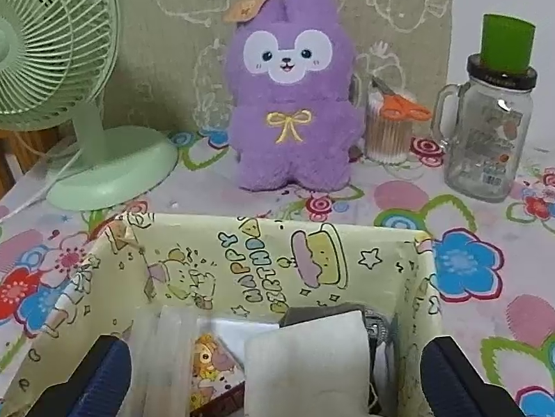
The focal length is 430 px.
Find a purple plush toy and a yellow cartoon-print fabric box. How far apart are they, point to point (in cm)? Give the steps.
Purple plush toy: at (295, 122), depth ~ 40.7 cm
Yellow cartoon-print fabric box: at (225, 267), depth ~ 26.8 cm
Difference across the image ~ 13.6 cm
Depth difference = 40.7 - 26.8 = 13.9 cm
Distance = sqrt(difference across the image**2 + depth difference**2) = sqrt(13.6**2 + 13.9**2) = 19.4 cm
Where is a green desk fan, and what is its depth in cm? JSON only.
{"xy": [17, 3], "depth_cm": 26.5}
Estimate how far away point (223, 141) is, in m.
0.540
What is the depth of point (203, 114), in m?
0.561
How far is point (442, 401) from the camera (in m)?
0.097
